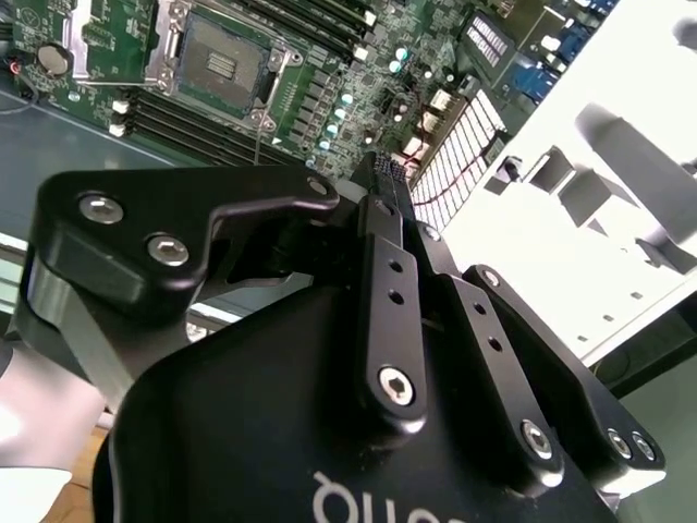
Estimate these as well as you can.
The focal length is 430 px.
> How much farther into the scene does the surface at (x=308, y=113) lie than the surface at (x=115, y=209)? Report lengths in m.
0.250m
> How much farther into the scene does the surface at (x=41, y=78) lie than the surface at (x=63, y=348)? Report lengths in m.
0.242m
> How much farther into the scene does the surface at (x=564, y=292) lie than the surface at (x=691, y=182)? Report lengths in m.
0.206m
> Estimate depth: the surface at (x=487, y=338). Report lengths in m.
0.094m
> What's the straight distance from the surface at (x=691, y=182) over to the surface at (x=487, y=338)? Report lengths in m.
0.251m
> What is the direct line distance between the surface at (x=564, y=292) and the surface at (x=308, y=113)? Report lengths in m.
0.332m
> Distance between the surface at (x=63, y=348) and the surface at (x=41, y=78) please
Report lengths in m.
0.338m
